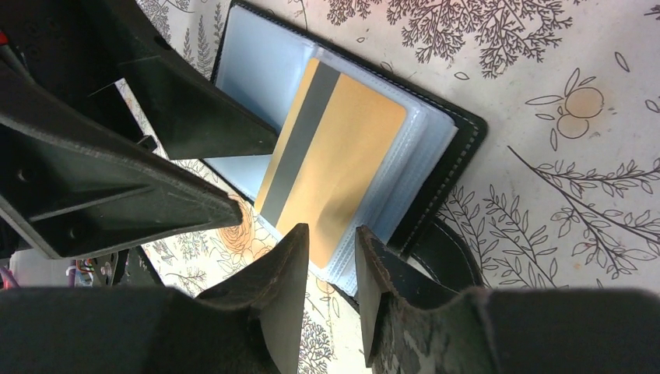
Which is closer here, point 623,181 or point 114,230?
point 623,181

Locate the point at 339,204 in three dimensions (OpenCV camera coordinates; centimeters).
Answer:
(0.3, 0.6, 15.3)

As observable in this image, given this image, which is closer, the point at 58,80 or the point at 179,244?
the point at 58,80

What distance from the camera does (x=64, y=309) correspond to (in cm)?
3.3

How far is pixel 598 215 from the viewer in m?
0.107

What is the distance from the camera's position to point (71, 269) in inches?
16.81

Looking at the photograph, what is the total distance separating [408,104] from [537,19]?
50 mm

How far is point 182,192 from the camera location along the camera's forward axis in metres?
0.130

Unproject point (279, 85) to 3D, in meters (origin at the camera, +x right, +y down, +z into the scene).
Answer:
(-0.028, -0.054, 0.171)

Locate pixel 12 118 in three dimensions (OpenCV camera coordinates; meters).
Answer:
(-0.103, -0.023, 0.107)

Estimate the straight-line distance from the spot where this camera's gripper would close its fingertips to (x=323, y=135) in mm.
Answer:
44

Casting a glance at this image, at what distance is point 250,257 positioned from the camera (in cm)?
21.6

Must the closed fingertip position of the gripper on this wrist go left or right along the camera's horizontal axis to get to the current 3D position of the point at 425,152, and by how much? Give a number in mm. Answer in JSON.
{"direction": "right", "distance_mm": 37}

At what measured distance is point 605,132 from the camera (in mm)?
104

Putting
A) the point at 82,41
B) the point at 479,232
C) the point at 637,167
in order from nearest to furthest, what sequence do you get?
the point at 637,167, the point at 479,232, the point at 82,41

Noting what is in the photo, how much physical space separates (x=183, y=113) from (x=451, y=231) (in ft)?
0.482

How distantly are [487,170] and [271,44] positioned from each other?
0.396 feet

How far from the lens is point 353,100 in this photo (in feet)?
0.464

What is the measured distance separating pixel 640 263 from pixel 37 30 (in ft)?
0.776

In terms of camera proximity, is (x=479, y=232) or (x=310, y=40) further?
(x=310, y=40)

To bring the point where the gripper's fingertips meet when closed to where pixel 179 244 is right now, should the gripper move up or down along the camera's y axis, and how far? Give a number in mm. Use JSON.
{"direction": "down", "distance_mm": 24}

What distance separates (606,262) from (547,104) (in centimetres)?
5.5

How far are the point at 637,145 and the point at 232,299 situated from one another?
0.398ft

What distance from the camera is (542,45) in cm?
11.2

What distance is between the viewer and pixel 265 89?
0.579 feet

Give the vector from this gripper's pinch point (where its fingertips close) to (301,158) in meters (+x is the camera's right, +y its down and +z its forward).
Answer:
(-0.015, -0.034, 0.014)

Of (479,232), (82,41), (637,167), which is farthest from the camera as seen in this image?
(82,41)
